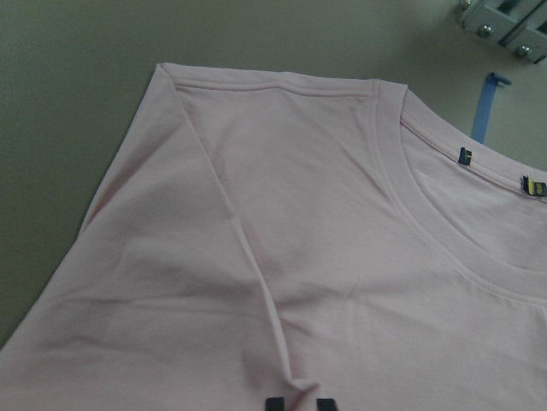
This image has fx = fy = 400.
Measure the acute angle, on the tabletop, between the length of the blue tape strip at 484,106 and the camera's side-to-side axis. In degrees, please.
~59 deg
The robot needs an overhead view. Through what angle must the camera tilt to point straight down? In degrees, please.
~24 deg
